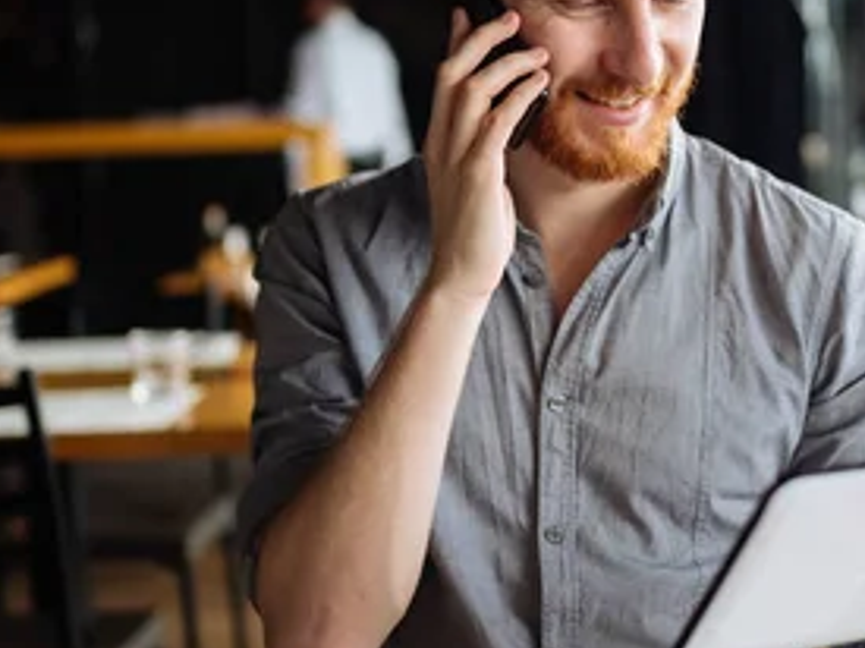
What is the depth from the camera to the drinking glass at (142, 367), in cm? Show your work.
Edge pixels: (143, 329), (145, 405)
True size across the line of sight ~ 14.4 cm
Apparent size = sqrt((145 - 143)**2 + (405 - 329)**2) = 76 px
Focal length ~ 1640 px
Depth = focal length * true size / apparent size = 1640 * 14.4 / 76 = 310.7 cm
